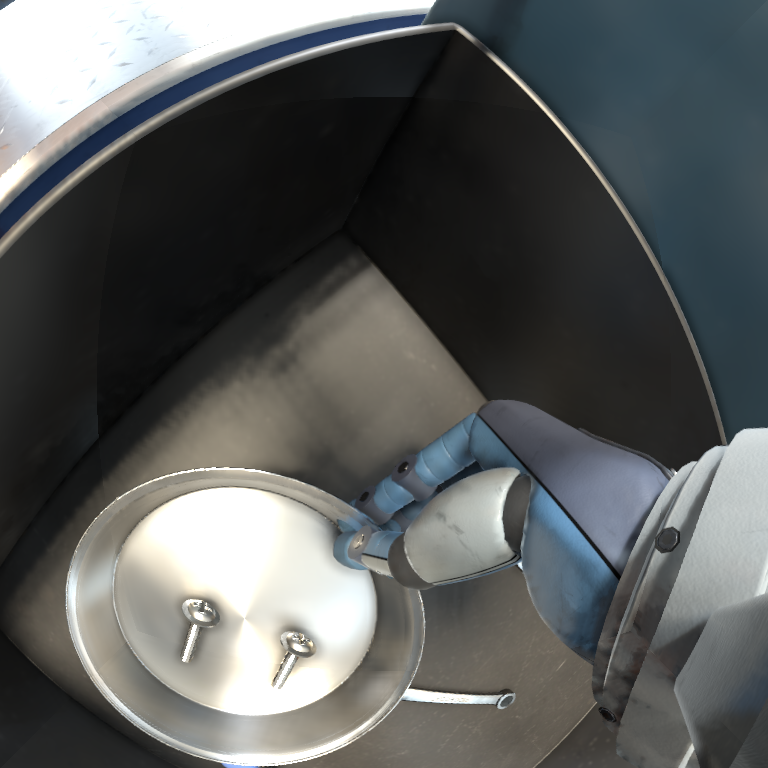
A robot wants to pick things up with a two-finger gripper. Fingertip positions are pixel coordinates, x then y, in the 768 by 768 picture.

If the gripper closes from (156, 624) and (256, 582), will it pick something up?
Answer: No

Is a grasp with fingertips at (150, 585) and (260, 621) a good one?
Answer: Yes

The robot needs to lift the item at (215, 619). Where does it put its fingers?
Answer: [[198, 630], [212, 578]]

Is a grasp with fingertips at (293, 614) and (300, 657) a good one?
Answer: No

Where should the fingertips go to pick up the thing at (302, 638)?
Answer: [[230, 638], [358, 628]]

